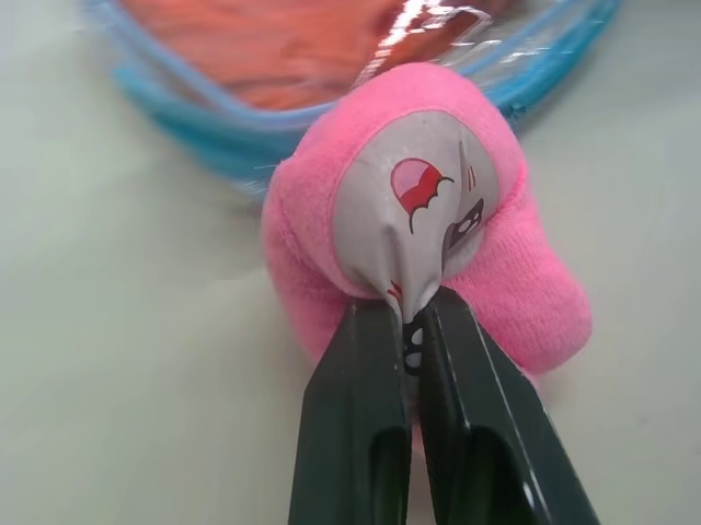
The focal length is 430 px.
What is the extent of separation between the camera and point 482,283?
3.92 inches

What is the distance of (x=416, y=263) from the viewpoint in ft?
0.252

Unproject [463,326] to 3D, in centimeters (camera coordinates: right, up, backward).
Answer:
(1.9, -1.0, -7.1)

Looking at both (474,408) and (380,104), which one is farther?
(380,104)

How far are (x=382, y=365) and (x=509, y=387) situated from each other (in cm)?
1.9

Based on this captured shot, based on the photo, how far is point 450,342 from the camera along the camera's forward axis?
6.8 centimetres

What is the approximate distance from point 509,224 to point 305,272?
4.9cm

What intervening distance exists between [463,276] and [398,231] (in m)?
0.031

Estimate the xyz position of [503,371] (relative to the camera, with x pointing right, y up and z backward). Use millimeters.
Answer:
(23, -16, -64)

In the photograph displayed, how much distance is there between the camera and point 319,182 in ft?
0.268

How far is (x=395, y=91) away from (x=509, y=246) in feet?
0.143

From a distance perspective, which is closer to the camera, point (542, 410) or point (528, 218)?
point (542, 410)

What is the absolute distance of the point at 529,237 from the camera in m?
0.101

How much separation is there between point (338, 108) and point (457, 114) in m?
0.024

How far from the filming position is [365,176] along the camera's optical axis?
0.078 m

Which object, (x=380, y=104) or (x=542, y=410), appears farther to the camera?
(x=380, y=104)

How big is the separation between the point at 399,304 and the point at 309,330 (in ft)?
0.099

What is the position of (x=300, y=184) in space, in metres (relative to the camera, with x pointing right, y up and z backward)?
(-0.010, 0.016, -0.084)

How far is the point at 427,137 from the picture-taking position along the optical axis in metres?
0.083

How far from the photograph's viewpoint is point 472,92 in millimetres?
95

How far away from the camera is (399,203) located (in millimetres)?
77
